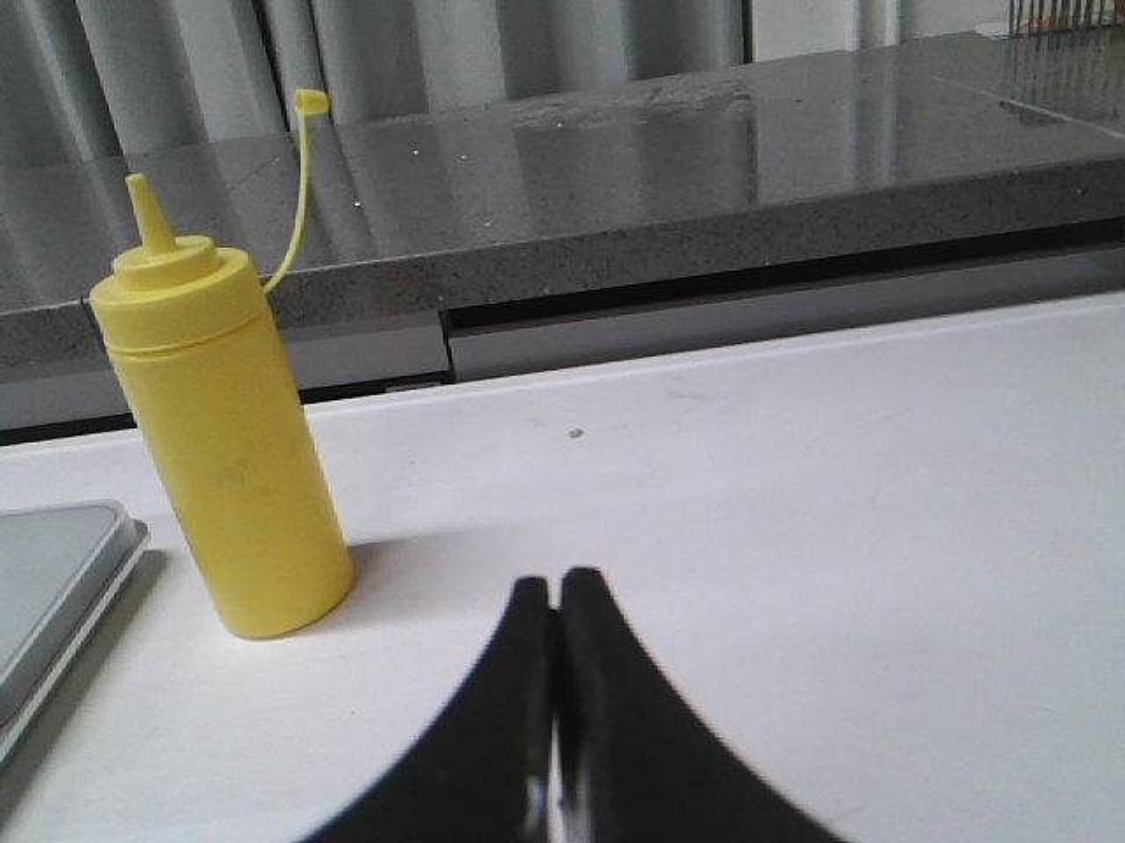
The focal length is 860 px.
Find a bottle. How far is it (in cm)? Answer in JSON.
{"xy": [181, 308], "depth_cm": 31.0}
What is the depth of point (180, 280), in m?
0.318
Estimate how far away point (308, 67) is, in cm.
107.3
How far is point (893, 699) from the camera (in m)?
0.313
